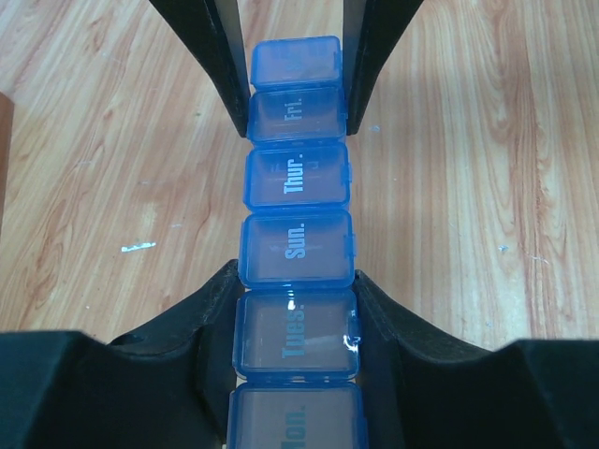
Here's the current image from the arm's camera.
Query: How much do the fingers need to go left or right to get in line with the blue pill-organizer strip located at 297,178? Use a full sentence.
Result: Lining my fingers up with the blue pill-organizer strip located at 297,178 takes a sideways move of 0.3 cm left.
Query: Quick one: depth of the blue pill-organizer strip located at 297,178? Use a full sentence.
Result: The blue pill-organizer strip located at 297,178 appears at a camera distance of 13.4 cm.
